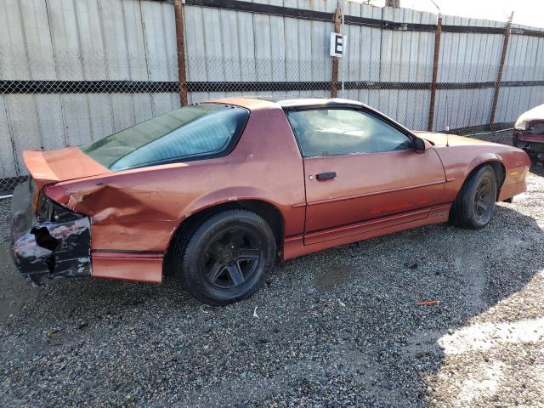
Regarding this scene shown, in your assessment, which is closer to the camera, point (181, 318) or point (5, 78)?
point (181, 318)

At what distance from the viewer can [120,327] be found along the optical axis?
253 cm

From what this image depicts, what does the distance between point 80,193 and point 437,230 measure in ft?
11.2

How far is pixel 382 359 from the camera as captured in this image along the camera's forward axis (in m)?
2.29

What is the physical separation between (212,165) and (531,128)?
20.5 ft

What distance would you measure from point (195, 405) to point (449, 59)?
9.57 metres

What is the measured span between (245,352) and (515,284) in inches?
87.7

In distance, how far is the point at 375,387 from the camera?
2082 mm

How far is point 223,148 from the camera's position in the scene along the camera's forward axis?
272 cm

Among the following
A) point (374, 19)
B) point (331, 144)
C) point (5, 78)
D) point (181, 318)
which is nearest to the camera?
point (181, 318)

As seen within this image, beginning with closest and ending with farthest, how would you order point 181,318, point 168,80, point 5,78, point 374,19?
point 181,318 → point 5,78 → point 168,80 → point 374,19

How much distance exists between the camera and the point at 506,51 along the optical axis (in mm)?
10242

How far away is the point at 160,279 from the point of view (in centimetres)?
254

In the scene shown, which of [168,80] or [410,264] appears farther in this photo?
[168,80]

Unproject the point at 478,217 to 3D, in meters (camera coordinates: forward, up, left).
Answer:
(4.14, -0.14, -2.14)

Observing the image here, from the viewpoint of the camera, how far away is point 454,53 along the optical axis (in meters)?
9.29

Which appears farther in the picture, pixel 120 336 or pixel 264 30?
pixel 264 30

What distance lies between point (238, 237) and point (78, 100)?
379 centimetres

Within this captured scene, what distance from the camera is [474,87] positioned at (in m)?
10.0

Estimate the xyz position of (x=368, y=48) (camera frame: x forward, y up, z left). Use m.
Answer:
(7.98, 3.09, -1.92)

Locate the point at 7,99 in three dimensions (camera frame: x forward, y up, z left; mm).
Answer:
(4852, 1262, 3210)

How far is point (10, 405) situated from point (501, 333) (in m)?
2.79

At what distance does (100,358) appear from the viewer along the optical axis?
2266 mm
